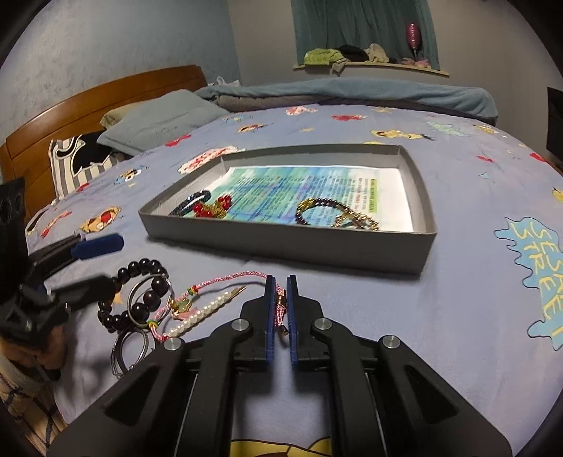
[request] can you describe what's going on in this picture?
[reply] it's a bedroom, with a shallow grey box and some bracelets and cords sitting on a bed with a cartoon-patterned sheet. black gripper parts show at the left and bottom edges. behind the bed there's a window ledge with a few things on it and a dark green curtain.
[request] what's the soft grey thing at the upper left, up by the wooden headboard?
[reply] a pillow
[request] Please identify which of the printed sheet at column 310, row 186 and the small gold charm at column 181, row 306 is nearest the camera. Answer in JSON.
[reply] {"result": "small gold charm"}
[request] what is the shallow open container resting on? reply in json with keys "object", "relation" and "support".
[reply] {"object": "shallow open container", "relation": "on", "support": "bed"}
